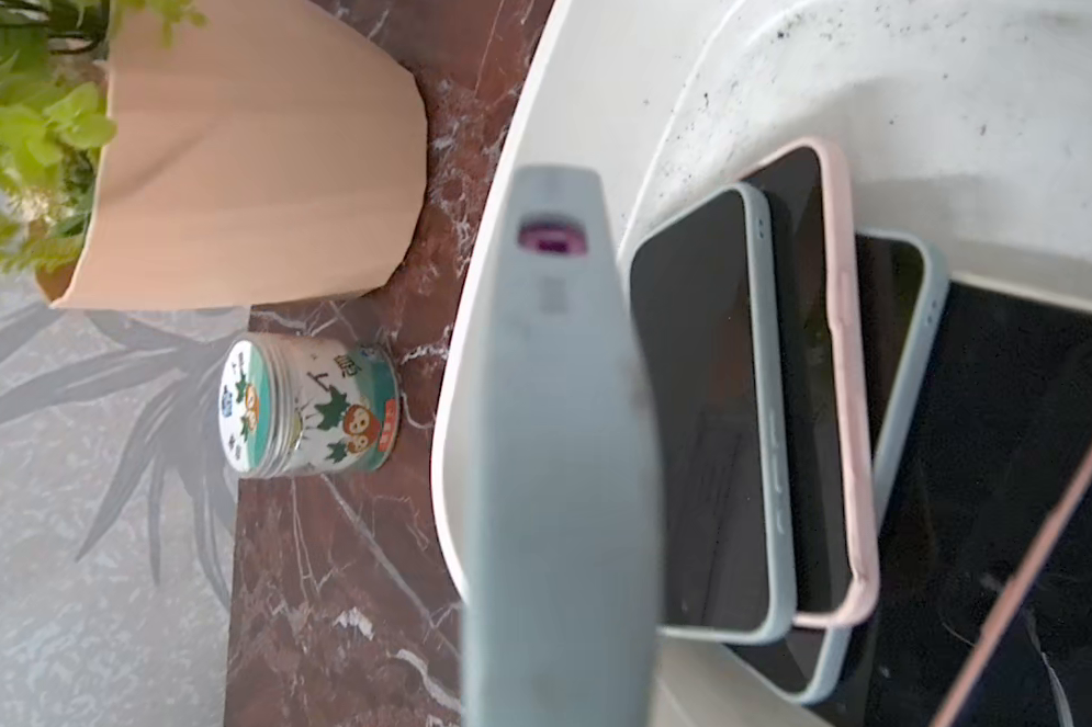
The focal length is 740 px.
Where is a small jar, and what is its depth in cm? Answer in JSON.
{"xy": [306, 404], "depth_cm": 43.6}
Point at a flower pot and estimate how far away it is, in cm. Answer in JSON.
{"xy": [262, 166], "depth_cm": 37.2}
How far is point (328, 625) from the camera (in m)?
0.545
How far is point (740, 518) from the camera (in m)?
0.249
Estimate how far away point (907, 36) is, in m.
0.253
